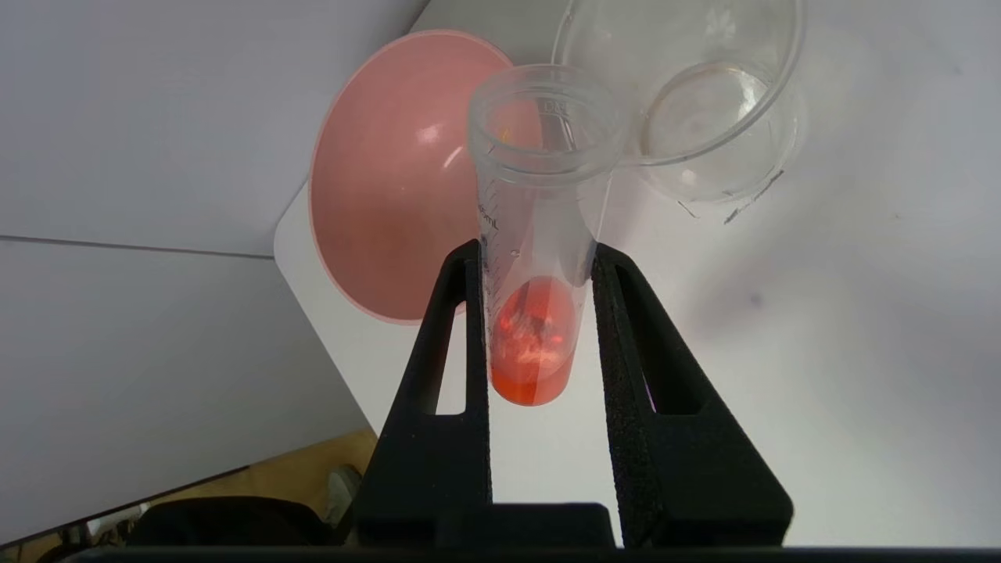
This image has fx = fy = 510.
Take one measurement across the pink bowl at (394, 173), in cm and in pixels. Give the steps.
Real size ~ 14.8 cm
Edges: (372, 314), (429, 30)
Apparent size = sqrt((429 - 372)**2 + (314 - 30)**2) = 290 px
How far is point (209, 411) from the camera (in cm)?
56.5
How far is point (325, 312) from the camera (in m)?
0.39
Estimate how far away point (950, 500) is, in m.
0.21
